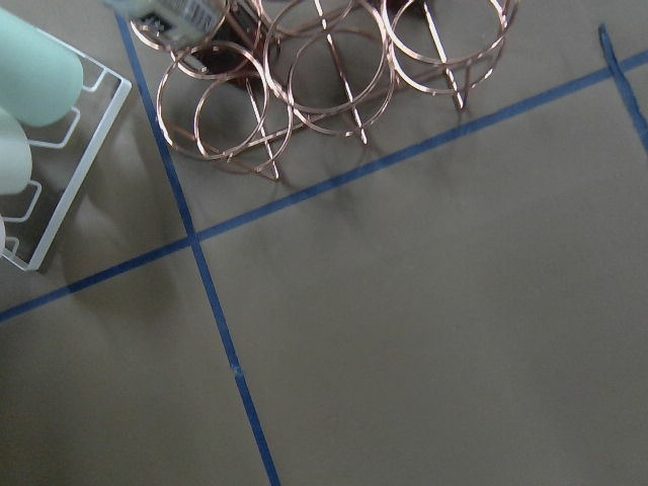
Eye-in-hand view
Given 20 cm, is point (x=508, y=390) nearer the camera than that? No
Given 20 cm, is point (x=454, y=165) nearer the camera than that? No
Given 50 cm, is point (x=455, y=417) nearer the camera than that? Yes
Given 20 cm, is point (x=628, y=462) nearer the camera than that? No
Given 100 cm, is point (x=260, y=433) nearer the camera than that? Yes
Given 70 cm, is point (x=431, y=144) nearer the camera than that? Yes
